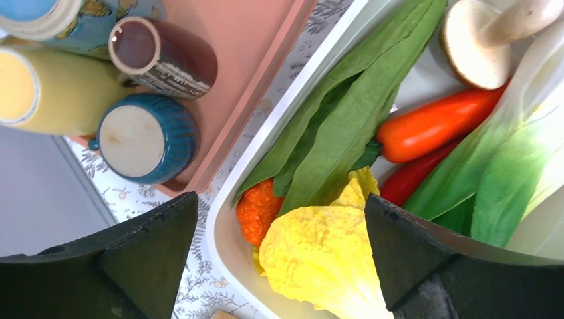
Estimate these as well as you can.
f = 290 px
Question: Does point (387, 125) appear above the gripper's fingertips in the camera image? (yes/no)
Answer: Yes

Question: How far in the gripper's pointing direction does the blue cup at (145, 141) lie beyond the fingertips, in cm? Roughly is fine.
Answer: 9 centimetres

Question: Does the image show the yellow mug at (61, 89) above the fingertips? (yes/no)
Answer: Yes

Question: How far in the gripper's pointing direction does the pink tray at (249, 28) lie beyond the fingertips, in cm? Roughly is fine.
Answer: 20 centimetres

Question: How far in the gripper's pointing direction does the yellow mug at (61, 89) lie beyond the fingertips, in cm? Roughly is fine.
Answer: 10 centimetres

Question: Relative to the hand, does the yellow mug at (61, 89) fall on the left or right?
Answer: Left

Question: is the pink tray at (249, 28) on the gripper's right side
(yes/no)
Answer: No

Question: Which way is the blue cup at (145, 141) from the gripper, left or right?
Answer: Left

